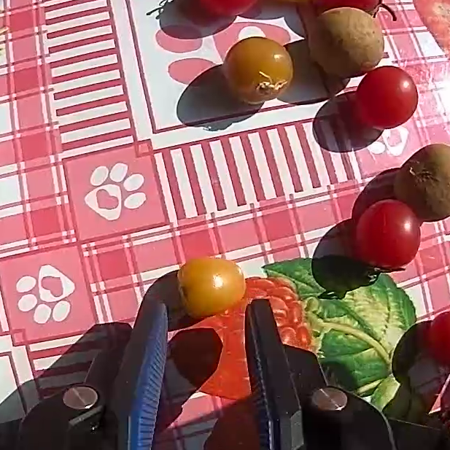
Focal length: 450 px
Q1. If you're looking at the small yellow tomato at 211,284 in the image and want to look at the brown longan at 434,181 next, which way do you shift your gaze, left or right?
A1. Right.

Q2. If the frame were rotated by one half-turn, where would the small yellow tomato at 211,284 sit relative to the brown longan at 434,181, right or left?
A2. Right.

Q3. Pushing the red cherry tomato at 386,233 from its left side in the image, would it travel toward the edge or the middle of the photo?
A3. The edge.

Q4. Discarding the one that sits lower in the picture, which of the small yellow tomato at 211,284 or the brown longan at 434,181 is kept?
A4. The brown longan.

